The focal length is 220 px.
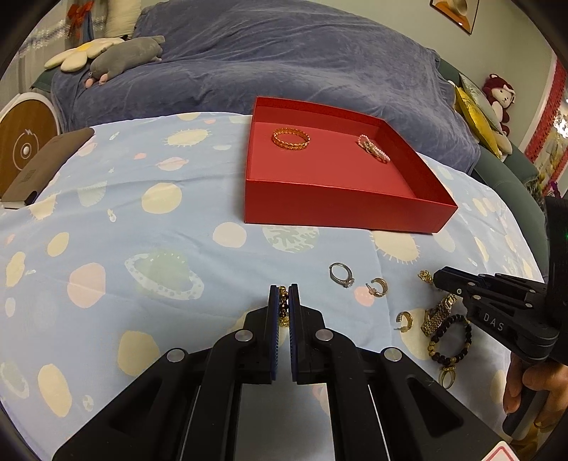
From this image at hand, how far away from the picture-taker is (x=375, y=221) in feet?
0.683

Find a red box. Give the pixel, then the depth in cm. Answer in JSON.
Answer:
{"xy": [347, 212], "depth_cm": 19.6}

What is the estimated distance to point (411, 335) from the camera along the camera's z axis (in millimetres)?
153

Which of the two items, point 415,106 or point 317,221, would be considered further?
point 415,106

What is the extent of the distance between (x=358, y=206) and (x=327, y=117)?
0.770 feet

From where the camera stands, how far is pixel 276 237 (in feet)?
0.634

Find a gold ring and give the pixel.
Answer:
(447,375)

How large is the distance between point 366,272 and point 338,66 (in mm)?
1133

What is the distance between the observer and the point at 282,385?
0.390 ft

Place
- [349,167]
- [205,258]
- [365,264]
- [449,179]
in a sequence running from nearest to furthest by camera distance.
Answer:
1. [205,258]
2. [365,264]
3. [349,167]
4. [449,179]

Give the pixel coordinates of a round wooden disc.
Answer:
(24, 141)

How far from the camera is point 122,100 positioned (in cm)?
55.5

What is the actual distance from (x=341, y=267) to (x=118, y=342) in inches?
7.46

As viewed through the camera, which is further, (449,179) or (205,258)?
(449,179)

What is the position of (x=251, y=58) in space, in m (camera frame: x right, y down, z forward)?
(-0.163, -0.859, 0.779)

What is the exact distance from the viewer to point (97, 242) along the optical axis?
0.151 m

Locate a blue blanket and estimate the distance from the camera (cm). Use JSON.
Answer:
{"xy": [284, 64], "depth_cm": 77.2}

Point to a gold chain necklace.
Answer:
(424, 276)

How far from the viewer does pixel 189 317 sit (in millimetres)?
136

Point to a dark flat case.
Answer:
(46, 166)

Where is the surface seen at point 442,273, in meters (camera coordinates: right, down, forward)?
(0.152, 0.034, 0.171)

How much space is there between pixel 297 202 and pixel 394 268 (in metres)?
0.115

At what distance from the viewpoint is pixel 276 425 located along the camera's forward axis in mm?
100
